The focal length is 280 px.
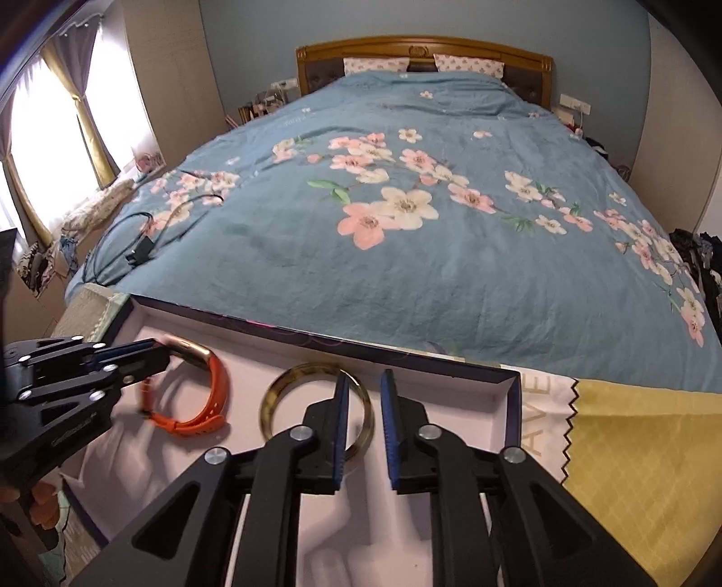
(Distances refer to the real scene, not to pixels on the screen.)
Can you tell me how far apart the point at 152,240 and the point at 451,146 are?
762 millimetres

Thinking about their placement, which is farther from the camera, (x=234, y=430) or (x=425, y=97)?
(x=425, y=97)

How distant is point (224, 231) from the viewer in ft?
1.20

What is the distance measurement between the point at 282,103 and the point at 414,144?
1.94m

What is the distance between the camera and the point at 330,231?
0.34 meters

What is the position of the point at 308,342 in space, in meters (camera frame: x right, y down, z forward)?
(-0.029, 0.016, 0.149)

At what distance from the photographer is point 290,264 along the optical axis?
1.104 feet

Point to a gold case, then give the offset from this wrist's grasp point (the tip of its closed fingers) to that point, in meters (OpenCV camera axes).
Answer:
(189, 351), offset (-0.113, -0.012, 0.024)

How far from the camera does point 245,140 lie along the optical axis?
2.769 feet

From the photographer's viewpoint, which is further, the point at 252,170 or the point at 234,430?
the point at 252,170

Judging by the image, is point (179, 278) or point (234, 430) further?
point (179, 278)

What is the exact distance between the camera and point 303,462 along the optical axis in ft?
0.22

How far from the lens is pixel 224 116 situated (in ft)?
6.40

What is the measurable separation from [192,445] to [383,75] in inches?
73.63

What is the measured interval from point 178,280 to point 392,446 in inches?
15.72

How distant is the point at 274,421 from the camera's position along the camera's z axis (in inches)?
5.66

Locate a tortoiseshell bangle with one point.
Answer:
[275, 398]

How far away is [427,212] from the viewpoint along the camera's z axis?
0.37 metres

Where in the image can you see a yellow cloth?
(645, 473)

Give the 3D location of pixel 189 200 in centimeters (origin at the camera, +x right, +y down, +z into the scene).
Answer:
(-47.1, -30.5, 60.5)

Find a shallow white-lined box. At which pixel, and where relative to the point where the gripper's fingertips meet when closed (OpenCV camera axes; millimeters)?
(451, 393), offset (49, 8, 16)
